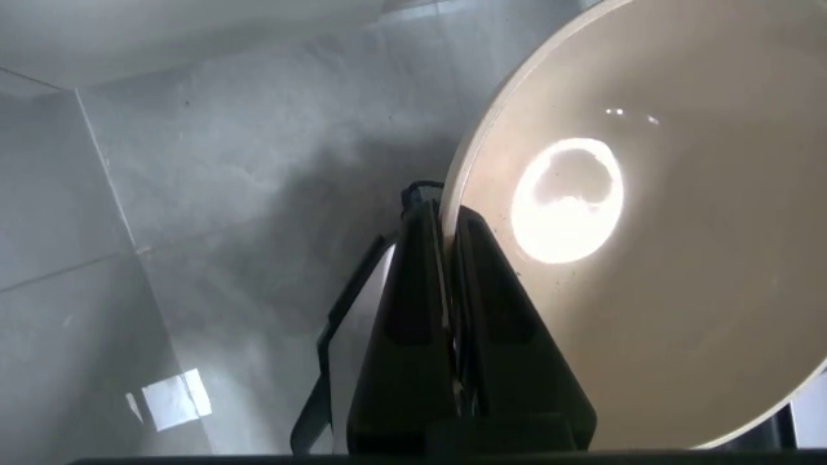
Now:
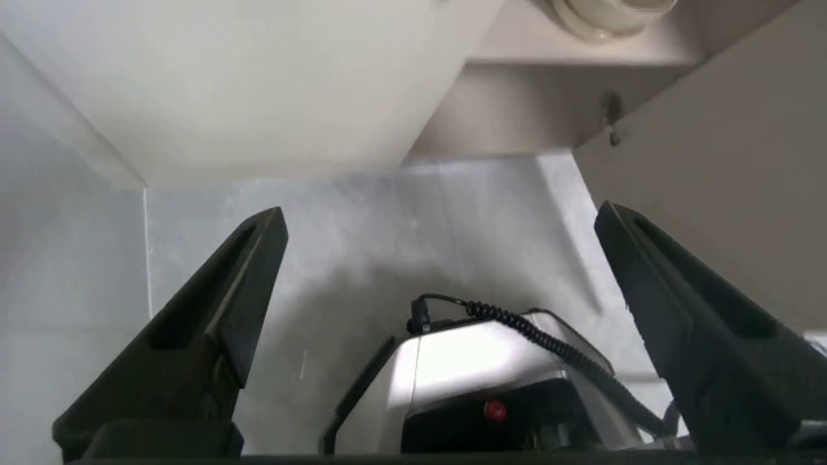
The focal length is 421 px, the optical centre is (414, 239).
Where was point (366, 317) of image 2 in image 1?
[364, 203]
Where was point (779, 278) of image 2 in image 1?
out of view
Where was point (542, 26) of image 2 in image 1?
out of view
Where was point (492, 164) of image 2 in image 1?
out of view
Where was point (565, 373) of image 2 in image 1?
hidden
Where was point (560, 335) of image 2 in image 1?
hidden
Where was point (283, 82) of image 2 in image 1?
out of view
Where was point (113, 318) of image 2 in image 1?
[73, 251]
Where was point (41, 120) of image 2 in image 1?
out of view
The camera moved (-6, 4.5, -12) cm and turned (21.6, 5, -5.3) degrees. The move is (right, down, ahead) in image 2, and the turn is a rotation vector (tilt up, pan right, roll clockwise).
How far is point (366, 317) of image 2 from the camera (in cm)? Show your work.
Match in image 1: (364, 203)
Lens distortion: small
Without the rotation = (364, 203) rotated by (-21.6, -5, 5.3) degrees = (319, 359)
Shift in x = 319 - 366 = -47 px
Pixels from centre = 319 - 414 = -95 px
Depth = (focal length * move right - pixels from centre * move ahead) / shift = (421 * (-6) - (-95) * (-12)) / (-47) = (-2526 - 1140) / (-47) = -3666 / (-47) = 78.0 cm
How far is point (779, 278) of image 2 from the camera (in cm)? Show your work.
Match in image 1: out of view, so can't triangulate
Depth by eye ≈ 57.5 cm
